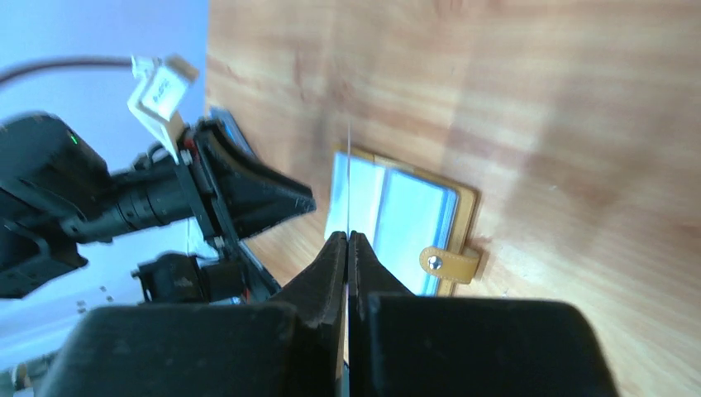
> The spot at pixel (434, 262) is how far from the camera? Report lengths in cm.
24.9 centimeters.
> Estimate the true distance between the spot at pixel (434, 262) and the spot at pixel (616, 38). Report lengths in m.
0.164 meters.
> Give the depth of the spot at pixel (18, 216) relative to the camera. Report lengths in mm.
256 millimeters.
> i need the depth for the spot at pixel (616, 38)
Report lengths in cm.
18.0 centimeters.
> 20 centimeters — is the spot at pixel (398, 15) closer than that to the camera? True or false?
False.
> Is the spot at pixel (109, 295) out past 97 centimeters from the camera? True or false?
False.
